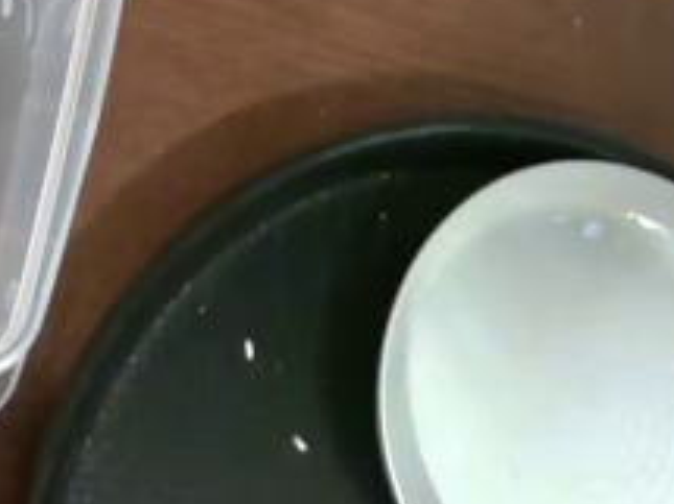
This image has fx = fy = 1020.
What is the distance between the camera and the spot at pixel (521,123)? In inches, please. 16.0 inches.
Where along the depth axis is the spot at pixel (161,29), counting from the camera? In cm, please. 37.6 centimetres.
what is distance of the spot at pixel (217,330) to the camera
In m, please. 0.353 metres.
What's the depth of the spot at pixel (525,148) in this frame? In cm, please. 40.7 centimetres.
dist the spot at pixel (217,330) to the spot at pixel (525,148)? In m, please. 0.141 metres.
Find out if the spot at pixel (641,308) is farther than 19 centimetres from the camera Yes.
